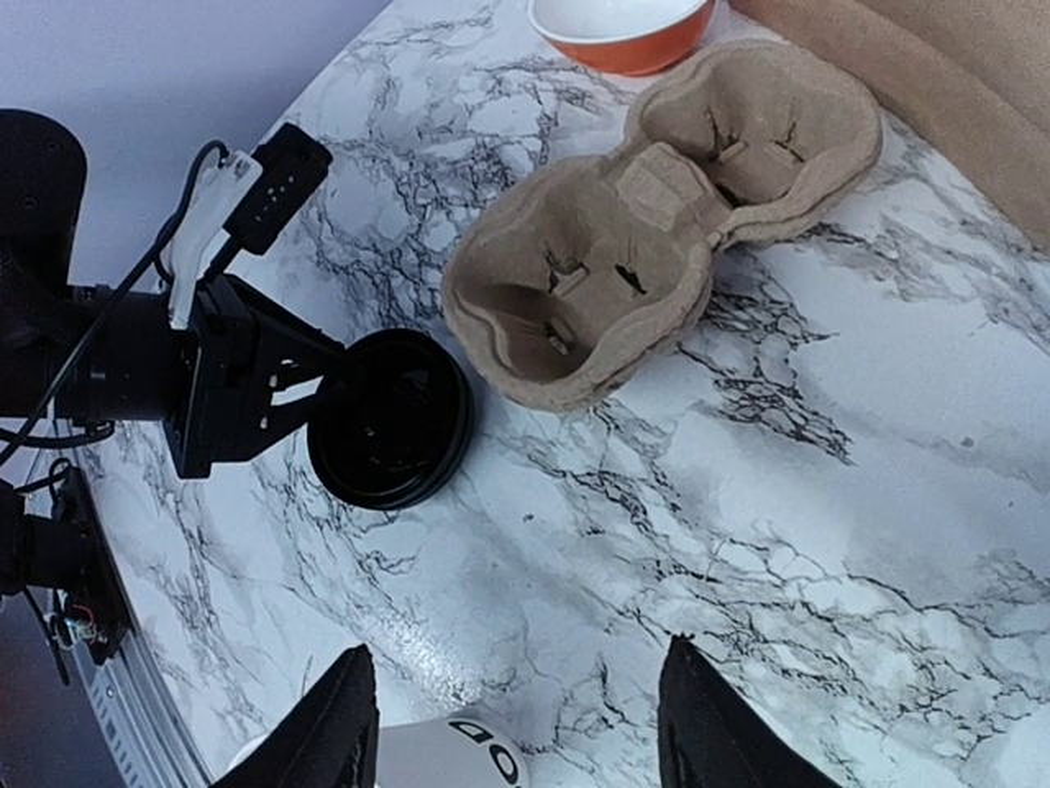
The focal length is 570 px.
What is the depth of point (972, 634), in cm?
15.9
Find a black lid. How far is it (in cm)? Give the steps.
Pixel: (388, 444)
Edges: (351, 505), (437, 344)
Size in the image = sqrt((437 - 351)^2 + (505 - 344)^2) = 183 px
Physical size ≈ 8.9 cm
Depth = focal length * physical size / size in the image = 570 * 8.9 / 183 = 27.7 cm
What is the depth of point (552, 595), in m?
0.238
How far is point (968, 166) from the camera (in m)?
0.205
